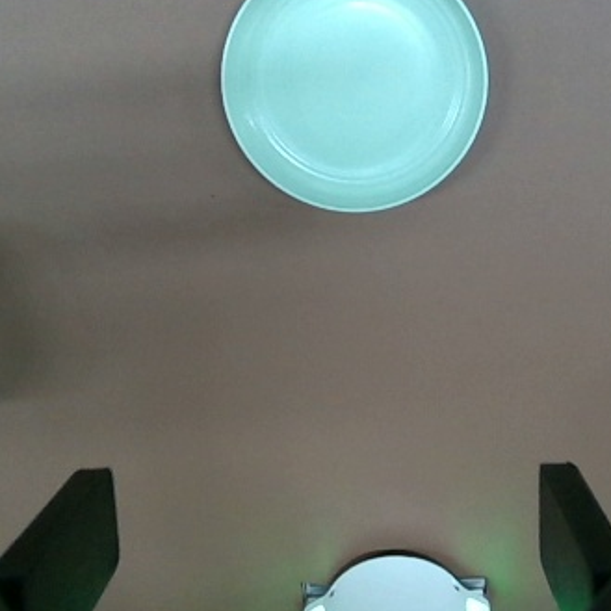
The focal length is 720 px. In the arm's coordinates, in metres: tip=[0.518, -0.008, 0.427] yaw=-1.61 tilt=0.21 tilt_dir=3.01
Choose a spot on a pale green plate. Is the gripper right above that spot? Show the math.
Pale green plate: at (355, 77)
Going straight down, the gripper lands at: (377, 100)
Error right in the picture ≈ -0.017 m
Error up in the picture ≈ 0.017 m
Picture right, in the arm's axes = (cos(yaw), sin(yaw)) = (cos(-1.61), sin(-1.61)) = (-0.039, -0.999)
Picture up, in the arm's axes = (-sin(yaw), cos(yaw)) = (0.999, -0.039)
Move = error right × picture right + error up × picture up = -0.017 × (-0.039, -0.999) + 0.017 × (0.999, -0.039) = (0.018, 0.016) m
Goal = tip + move = (0.518, -0.008) + (0.018, 0.016) = (0.536, 0.008) m
Length of the move = √(0.018² + 0.016²) = 0.024 m
Lined up (within 0.02 m)? 0.024 ≥ 0.02, so no
